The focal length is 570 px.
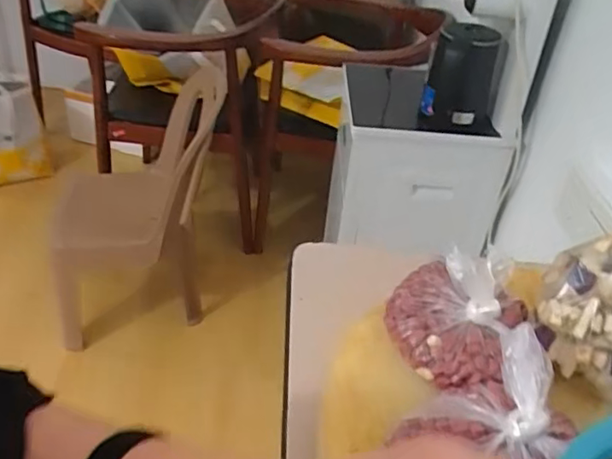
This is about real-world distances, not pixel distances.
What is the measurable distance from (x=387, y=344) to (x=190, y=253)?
108.2 centimetres

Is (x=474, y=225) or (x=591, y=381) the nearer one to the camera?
(x=591, y=381)

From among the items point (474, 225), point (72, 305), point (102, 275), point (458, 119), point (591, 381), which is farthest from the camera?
point (102, 275)

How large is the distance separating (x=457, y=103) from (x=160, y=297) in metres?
0.995

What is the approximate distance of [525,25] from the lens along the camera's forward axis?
3.322ft

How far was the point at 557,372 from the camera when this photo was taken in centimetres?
47.3

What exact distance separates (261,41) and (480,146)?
0.707m

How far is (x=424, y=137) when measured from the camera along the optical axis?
108.1cm

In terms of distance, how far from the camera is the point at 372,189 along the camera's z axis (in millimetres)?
1167

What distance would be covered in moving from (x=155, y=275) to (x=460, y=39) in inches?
39.84

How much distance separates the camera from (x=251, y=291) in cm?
175.7

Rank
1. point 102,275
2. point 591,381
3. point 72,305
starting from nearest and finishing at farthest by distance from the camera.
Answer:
1. point 591,381
2. point 72,305
3. point 102,275

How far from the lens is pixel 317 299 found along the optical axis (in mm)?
616

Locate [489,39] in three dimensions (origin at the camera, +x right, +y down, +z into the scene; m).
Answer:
(0.325, -0.337, 1.013)

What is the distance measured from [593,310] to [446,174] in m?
0.715

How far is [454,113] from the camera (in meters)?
1.070

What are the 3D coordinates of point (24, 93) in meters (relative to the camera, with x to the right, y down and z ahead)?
(-0.952, -0.460, 1.949)

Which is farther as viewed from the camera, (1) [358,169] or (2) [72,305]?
(2) [72,305]

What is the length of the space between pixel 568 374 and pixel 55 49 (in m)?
2.158

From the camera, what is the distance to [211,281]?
1806 mm

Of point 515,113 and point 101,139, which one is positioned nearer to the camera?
point 515,113

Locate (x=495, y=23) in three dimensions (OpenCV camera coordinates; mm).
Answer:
(350, -380, 1054)

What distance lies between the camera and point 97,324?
5.587ft
